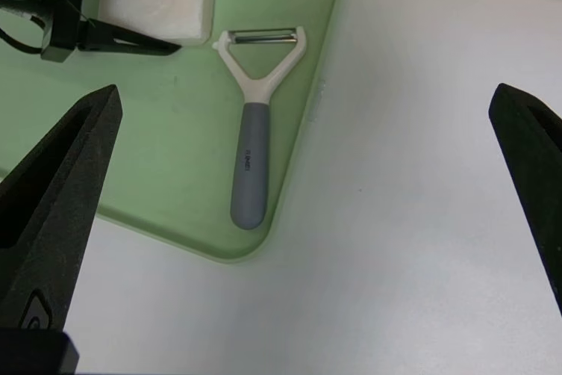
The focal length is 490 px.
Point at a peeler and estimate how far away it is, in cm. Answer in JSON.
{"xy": [249, 182], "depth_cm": 32.3}
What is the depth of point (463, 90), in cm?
31.7
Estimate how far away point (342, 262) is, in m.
0.318
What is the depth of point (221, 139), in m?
0.353
